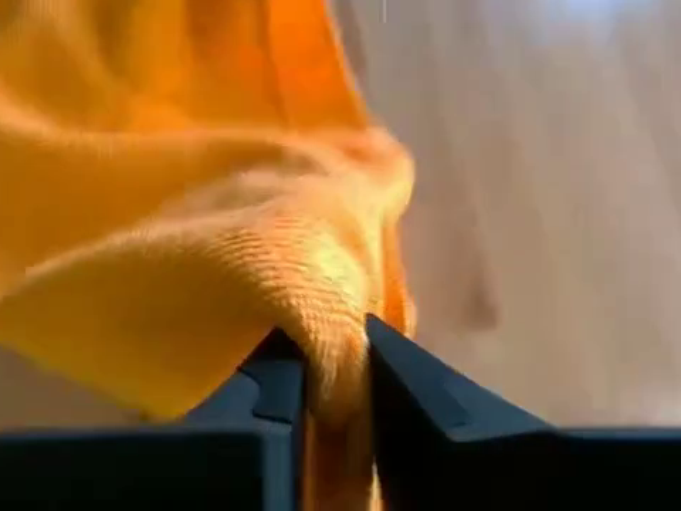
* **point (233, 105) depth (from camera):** 18.7 centimeters
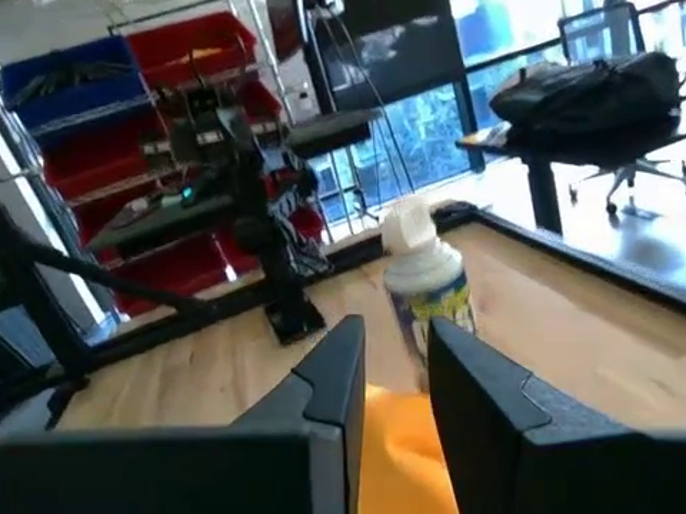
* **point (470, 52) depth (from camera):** 368.0 centimeters
